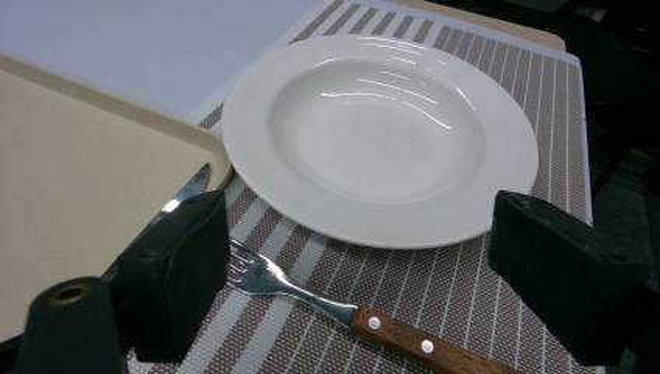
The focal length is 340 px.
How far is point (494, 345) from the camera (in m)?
0.173
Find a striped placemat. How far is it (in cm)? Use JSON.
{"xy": [436, 287], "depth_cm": 19.1}
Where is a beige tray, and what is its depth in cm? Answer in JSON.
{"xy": [101, 158], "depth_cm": 23.2}
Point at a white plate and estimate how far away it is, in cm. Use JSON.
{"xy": [379, 136], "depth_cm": 25.8}
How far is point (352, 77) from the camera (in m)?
0.286
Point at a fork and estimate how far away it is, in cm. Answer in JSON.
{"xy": [257, 278], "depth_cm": 18.5}
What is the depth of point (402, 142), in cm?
25.4
